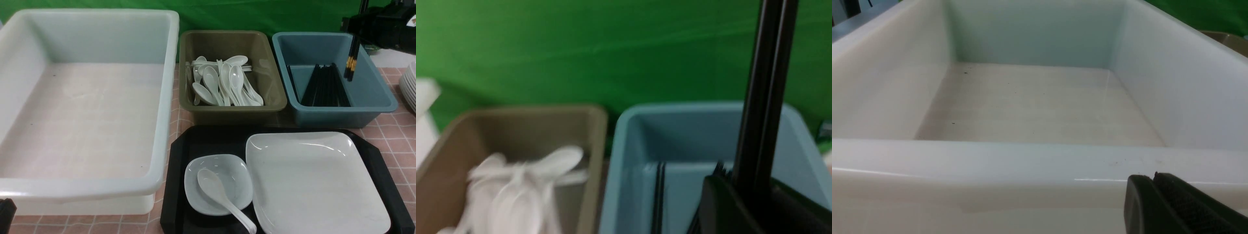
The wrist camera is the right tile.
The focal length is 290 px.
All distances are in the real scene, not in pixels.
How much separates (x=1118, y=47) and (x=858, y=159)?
52.0 centimetres

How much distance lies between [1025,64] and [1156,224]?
53.8 centimetres

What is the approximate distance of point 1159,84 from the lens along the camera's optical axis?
1.383ft

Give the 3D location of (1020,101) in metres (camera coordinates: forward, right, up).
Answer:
(0.472, -0.033, 0.031)

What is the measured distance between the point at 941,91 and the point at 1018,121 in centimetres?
14.7

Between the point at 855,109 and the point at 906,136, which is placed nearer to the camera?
the point at 855,109

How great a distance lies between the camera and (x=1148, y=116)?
443 mm

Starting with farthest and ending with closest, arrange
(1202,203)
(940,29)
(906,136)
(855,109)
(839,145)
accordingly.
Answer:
(940,29)
(906,136)
(855,109)
(839,145)
(1202,203)

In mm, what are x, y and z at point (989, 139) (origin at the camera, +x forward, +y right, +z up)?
(387, -68, -24)

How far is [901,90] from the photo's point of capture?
1.112 feet

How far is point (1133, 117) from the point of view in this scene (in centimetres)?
45.6

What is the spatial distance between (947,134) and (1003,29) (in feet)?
0.865

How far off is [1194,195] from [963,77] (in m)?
0.481

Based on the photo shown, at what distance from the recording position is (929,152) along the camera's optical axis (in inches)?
5.95

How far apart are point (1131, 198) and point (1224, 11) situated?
0.644 meters

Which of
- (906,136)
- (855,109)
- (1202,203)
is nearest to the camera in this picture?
(1202,203)

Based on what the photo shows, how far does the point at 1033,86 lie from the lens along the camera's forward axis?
1.704 feet

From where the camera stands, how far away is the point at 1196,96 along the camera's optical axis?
340 millimetres

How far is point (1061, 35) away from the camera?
22.60 inches

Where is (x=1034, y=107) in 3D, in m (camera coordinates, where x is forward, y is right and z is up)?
(0.456, -0.011, 0.020)

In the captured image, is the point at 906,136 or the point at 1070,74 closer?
the point at 906,136

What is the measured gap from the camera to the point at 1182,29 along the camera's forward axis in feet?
1.254

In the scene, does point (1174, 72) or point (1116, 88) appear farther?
point (1116, 88)
